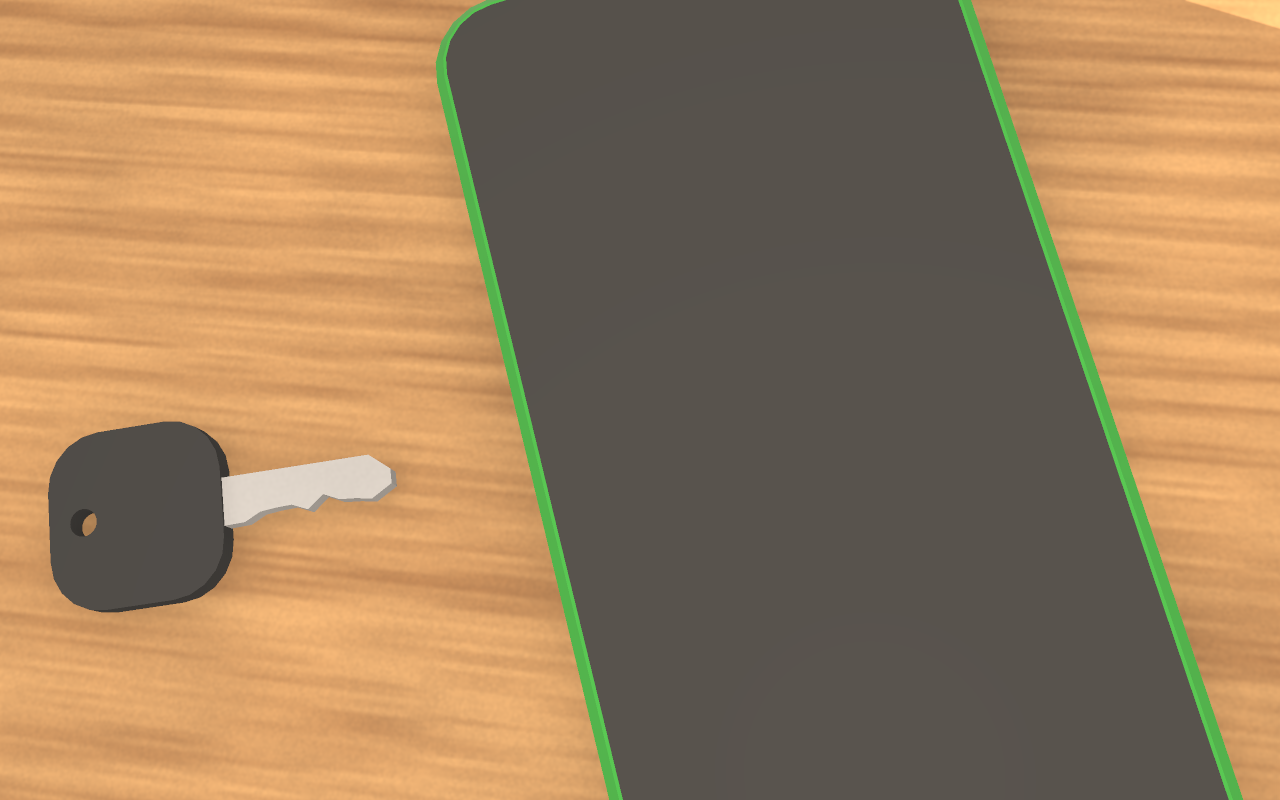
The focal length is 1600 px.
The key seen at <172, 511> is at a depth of 8.9 inches.
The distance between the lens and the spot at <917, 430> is 8.3 inches.
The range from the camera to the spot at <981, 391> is 8.3 inches.
